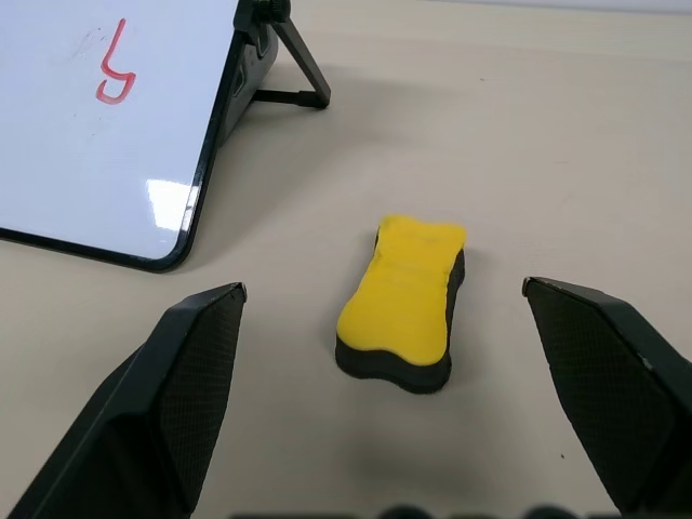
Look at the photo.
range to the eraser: 5.8 inches
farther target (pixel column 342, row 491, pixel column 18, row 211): Pixel column 18, row 211
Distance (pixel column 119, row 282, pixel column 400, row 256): 4.7 inches
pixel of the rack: No rack in this image
